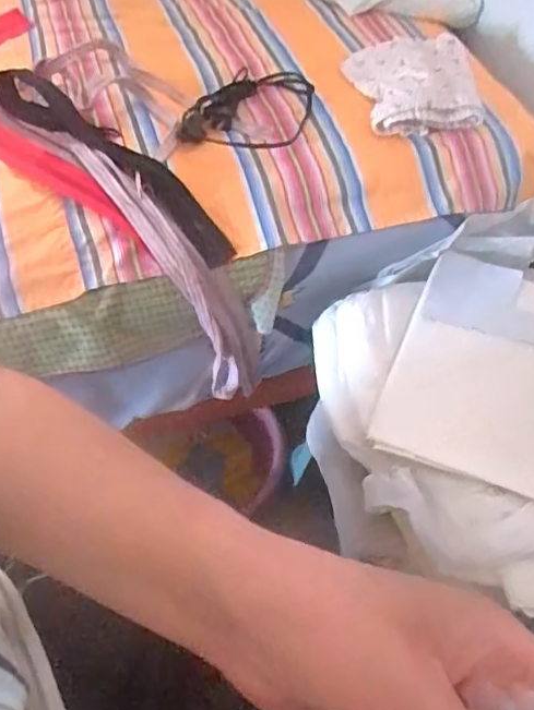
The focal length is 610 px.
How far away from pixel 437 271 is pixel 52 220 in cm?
39.3

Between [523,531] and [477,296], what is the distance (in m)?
0.251

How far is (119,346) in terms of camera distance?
60.1cm

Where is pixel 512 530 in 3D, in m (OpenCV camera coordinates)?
(0.202, 0.144, 0.486)

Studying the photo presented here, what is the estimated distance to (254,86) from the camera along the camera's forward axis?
66.5 cm

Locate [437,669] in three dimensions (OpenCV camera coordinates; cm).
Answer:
(5.3, 9.7, 18.3)

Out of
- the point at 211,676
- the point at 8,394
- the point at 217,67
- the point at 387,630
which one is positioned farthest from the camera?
the point at 217,67

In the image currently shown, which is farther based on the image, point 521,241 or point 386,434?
point 521,241

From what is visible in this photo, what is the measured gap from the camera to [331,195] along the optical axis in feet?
2.033

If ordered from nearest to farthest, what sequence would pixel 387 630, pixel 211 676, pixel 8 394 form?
pixel 387 630
pixel 8 394
pixel 211 676

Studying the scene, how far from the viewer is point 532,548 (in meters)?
0.480

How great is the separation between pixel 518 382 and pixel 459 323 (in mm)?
83

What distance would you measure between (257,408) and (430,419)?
335 millimetres

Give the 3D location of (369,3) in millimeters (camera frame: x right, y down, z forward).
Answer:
(133, -453, 787)

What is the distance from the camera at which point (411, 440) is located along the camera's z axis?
54.8 cm

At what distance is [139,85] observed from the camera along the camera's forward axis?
2.192 feet

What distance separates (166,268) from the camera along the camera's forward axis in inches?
22.59

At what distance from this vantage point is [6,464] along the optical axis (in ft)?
0.919

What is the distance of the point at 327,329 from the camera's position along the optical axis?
0.643 m

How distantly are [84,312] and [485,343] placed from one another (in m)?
0.391

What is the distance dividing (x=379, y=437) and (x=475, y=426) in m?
0.094

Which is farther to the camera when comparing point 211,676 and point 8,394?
point 211,676
